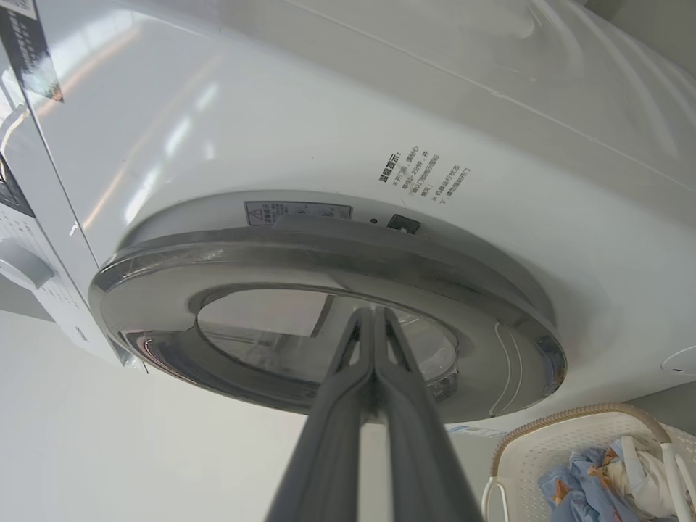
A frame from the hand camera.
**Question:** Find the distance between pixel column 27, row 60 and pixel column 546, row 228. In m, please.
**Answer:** 0.29 meters.

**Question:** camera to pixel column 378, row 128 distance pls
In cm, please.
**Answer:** 18 centimeters.

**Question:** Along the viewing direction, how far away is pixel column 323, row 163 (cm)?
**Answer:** 20 centimeters.

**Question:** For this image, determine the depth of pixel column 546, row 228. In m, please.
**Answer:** 0.21 meters.

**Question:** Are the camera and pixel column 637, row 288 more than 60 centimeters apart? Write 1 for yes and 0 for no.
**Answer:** 0

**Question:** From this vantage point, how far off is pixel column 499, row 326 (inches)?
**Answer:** 9 inches.

